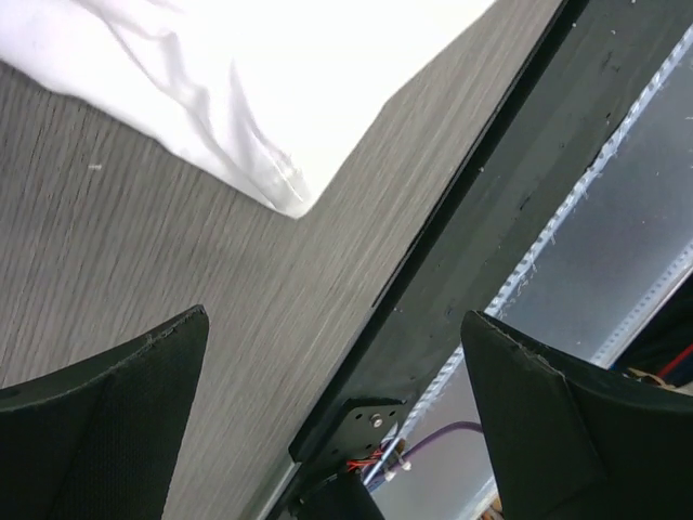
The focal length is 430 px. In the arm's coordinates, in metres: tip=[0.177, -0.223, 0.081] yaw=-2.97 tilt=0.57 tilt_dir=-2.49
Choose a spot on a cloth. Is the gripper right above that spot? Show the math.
Cloth: at (261, 91)
Going straight down, the gripper lands at: (262, 222)
Offset right in the picture ≈ 0.000 m
Offset up in the picture ≈ 0.063 m
Picture right, in the arm's axes = (cos(yaw), sin(yaw)) = (cos(-2.97), sin(-2.97)) = (-0.985, -0.171)
Picture up, in the arm's axes = (-sin(yaw), cos(yaw)) = (0.171, -0.985)
Move = offset right * picture right + offset up * picture up = 0.000 * (-0.985, -0.171) + 0.063 * (0.171, -0.985) = (0.011, -0.062) m
Target = tip + move = (0.177, -0.223) + (0.011, -0.062) = (0.188, -0.285) m
Distance to move = sqrt(0.011^2 + (-0.062)^2) = 0.063 m
Lined up (within 0.02 m)? 0.063 >= 0.02, so no
